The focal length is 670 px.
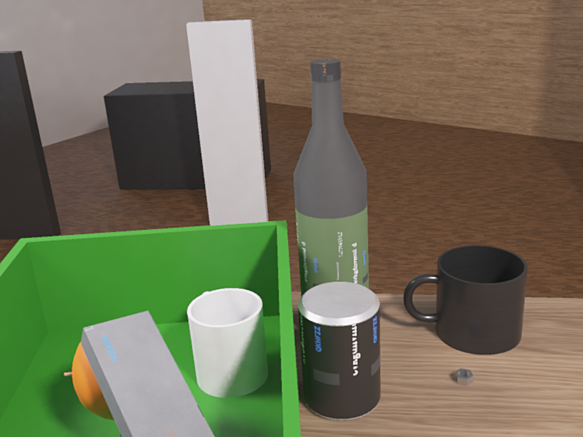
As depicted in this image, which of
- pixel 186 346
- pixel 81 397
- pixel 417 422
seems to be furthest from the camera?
pixel 186 346

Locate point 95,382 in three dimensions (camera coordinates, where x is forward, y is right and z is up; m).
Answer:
(0.532, -0.155, -0.129)

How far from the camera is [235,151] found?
2780 millimetres

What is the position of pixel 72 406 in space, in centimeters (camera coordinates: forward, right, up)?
(66.1, -21.5, -18.5)

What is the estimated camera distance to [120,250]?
75.5 centimetres

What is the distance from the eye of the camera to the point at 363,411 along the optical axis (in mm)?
619

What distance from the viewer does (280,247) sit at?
693 millimetres

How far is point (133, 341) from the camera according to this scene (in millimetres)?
518

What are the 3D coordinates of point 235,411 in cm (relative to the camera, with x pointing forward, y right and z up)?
(64.0, -5.3, -18.3)

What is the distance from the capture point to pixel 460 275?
0.763 m

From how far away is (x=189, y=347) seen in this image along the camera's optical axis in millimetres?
745

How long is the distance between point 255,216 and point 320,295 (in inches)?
89.57

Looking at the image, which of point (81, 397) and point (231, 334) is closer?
point (81, 397)

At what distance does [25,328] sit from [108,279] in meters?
0.101

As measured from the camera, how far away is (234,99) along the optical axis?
2692 millimetres

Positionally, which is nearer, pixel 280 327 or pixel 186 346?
pixel 280 327

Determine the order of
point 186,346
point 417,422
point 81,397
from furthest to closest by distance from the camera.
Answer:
1. point 186,346
2. point 417,422
3. point 81,397

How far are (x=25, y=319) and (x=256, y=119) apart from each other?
80.76 inches

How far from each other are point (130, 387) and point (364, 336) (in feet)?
0.683

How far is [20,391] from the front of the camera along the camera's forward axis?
68.9 cm

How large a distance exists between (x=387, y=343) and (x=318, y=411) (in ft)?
0.465

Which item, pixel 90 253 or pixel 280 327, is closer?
pixel 280 327

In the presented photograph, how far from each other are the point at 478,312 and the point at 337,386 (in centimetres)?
17.9
